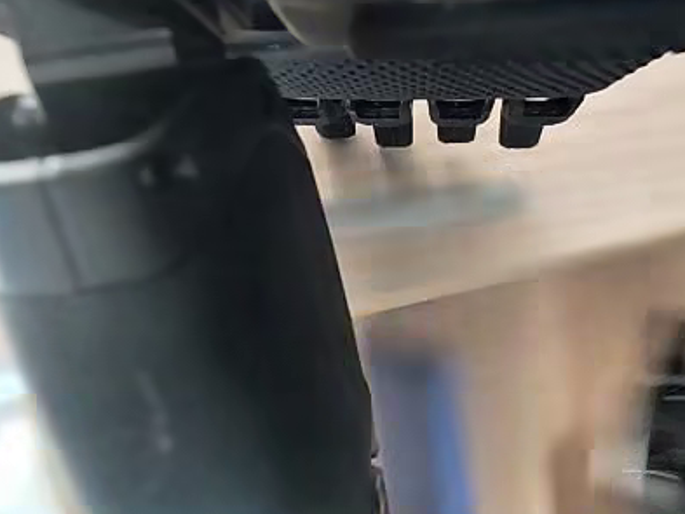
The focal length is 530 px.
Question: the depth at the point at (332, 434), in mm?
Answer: 65 mm

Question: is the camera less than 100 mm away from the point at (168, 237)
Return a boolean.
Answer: true

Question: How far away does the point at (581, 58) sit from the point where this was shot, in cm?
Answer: 6 cm

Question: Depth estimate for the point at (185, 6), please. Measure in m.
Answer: 0.05 m

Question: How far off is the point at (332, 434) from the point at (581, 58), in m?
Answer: 0.06 m

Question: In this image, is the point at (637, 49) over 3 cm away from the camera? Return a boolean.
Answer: true

